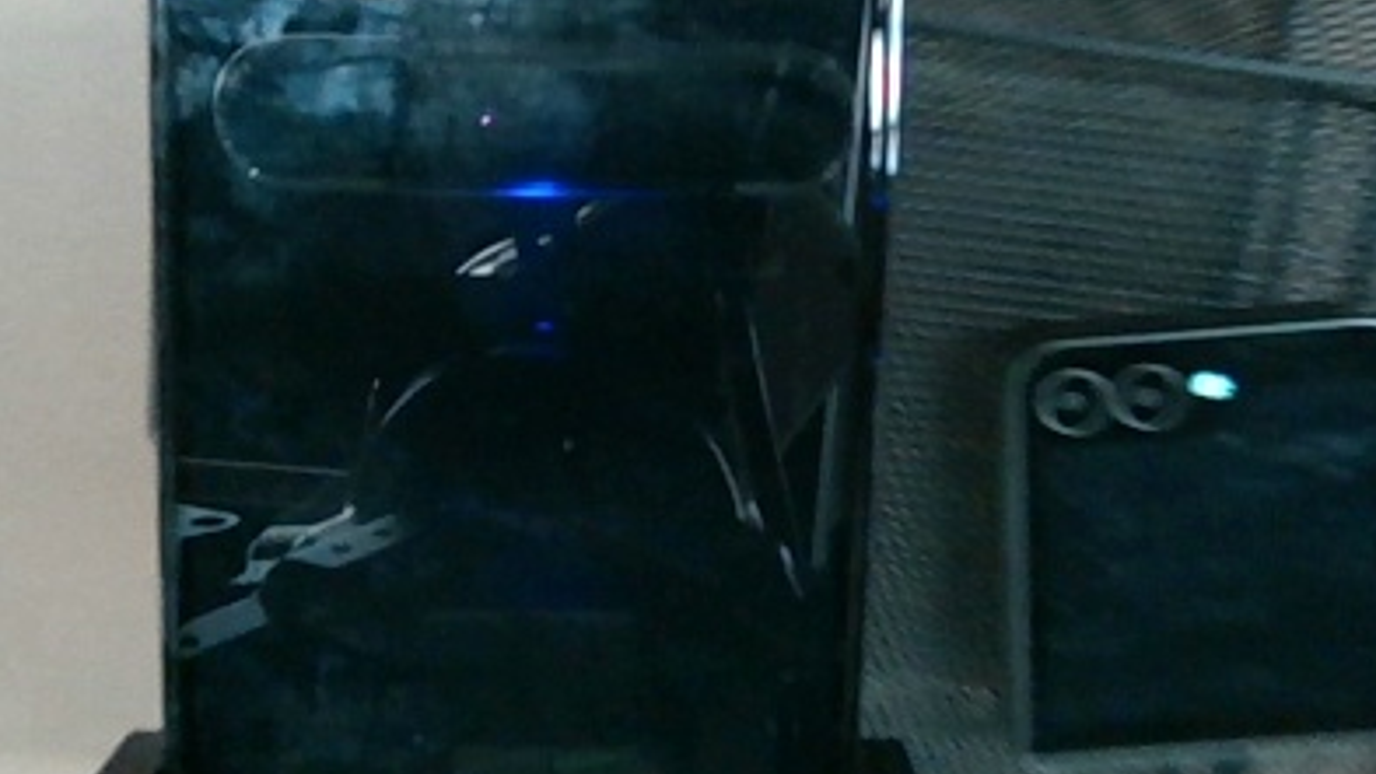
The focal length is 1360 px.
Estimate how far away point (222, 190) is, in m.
0.132
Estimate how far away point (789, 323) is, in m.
0.135
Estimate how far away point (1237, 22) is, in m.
0.365
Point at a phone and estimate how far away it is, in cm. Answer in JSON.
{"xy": [1195, 467], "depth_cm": 24.3}
